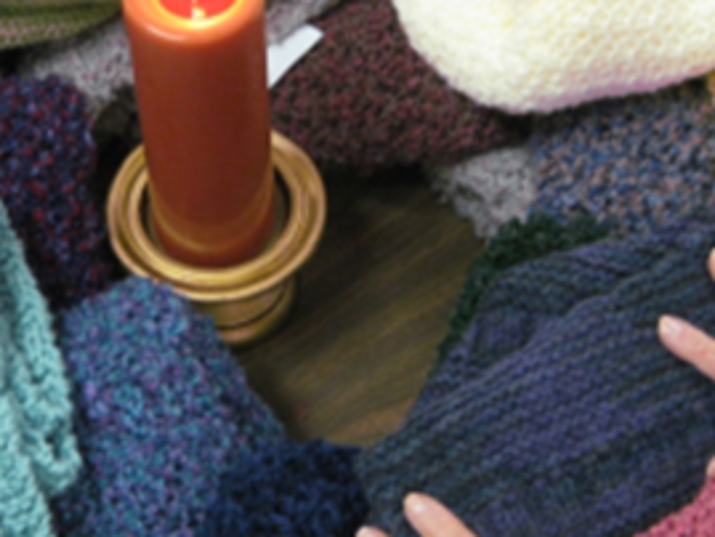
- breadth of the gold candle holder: 11.2 centimetres
